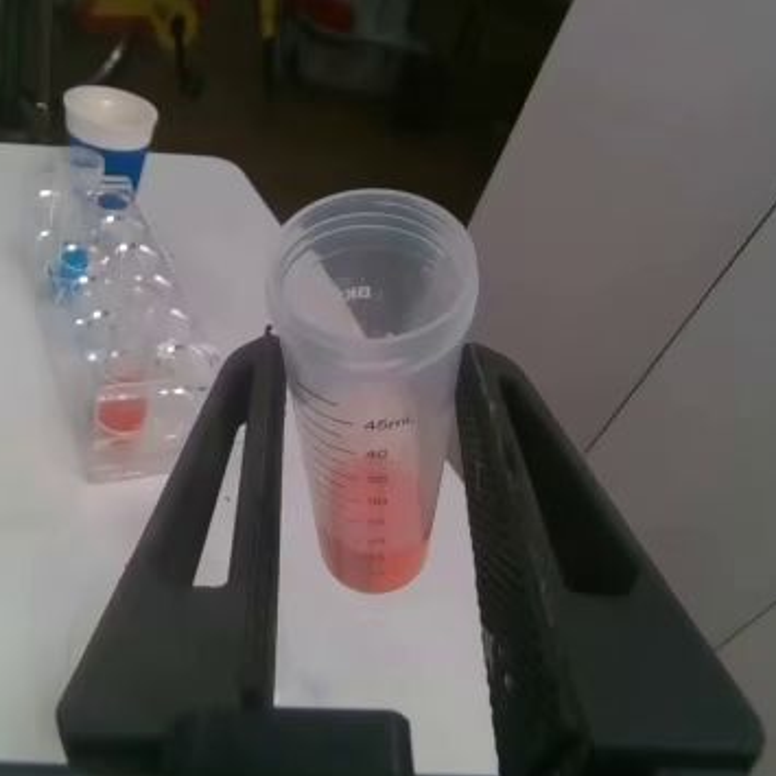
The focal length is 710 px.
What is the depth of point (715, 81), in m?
0.999
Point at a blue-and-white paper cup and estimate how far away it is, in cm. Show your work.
Position in the image: (112, 119)
Edge pixels: (66, 120), (150, 144)
Apparent size = √((150 - 66)² + (144 - 120)²) = 87 px
Actual size ≈ 7.1 cm
Depth = focal length × actual size / apparent size = 710 × 7.1 / 87 = 57.9 cm
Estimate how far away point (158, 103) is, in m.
2.731
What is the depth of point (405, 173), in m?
2.883
